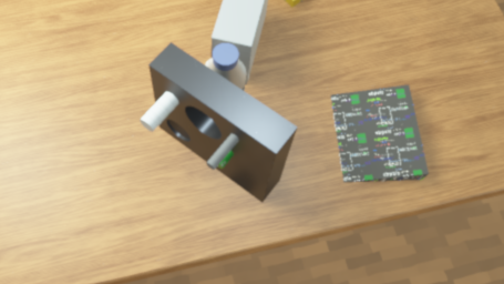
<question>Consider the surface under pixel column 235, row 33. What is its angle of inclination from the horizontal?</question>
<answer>0°</answer>
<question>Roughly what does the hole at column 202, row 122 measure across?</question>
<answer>5.3 centimetres</answer>
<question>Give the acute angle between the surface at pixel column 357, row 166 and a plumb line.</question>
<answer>78°</answer>
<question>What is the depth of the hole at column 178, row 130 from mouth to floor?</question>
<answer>0.4 centimetres</answer>
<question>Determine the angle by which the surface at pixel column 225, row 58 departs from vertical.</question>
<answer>89°</answer>
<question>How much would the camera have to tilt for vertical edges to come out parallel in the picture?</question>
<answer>65°</answer>
